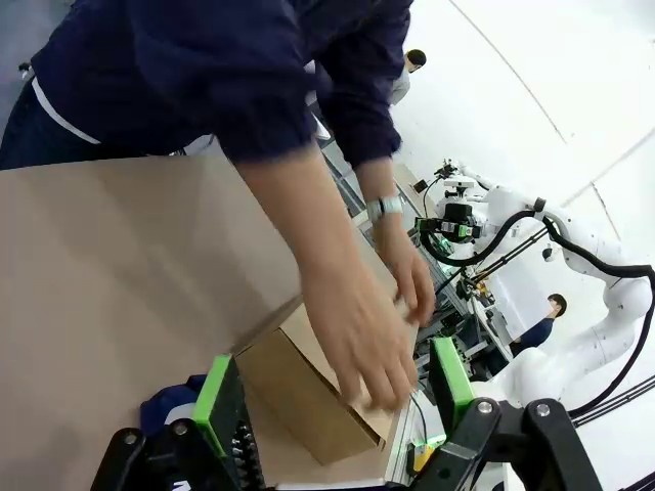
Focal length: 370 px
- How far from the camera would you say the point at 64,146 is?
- About 0.465 m from the camera.
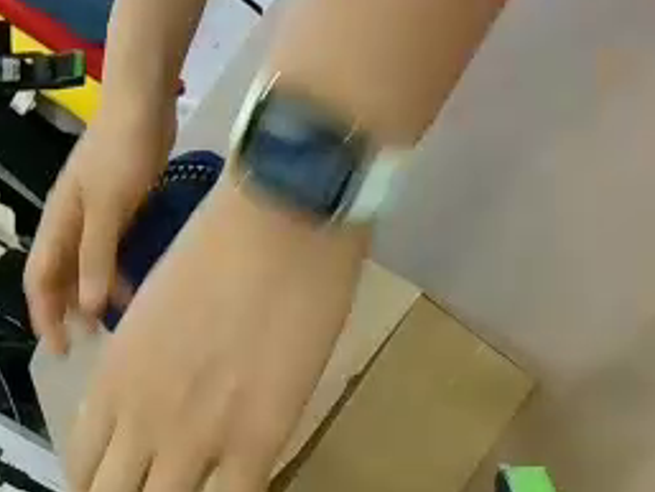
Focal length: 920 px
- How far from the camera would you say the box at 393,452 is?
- About 0.409 m from the camera.
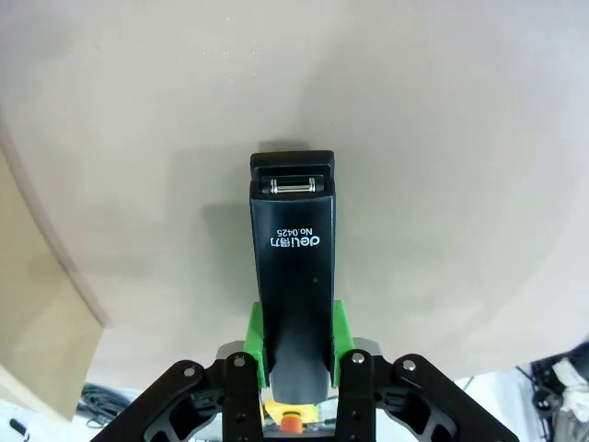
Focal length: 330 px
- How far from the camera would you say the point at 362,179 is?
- About 0.145 m from the camera.
